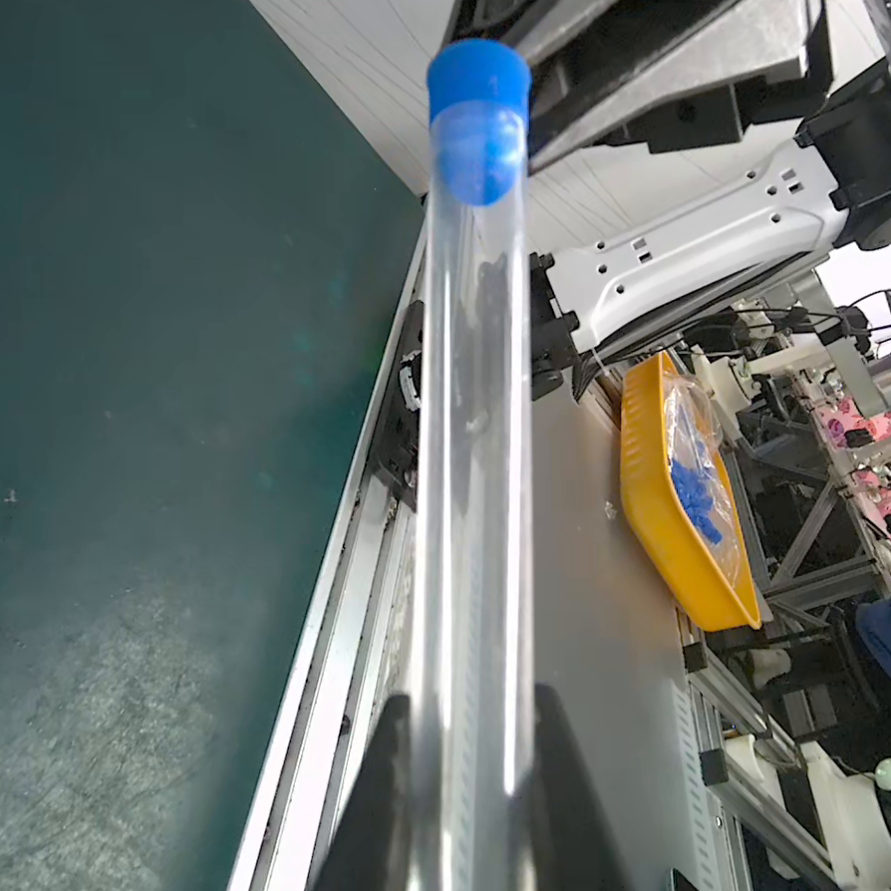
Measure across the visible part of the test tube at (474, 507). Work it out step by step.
True span ≈ 1.5 cm
Edges: (419, 507), (528, 507)
Span in the image = 528 − 419 = 109 px
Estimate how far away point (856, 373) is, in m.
0.822
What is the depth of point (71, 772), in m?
0.256
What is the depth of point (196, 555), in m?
0.339
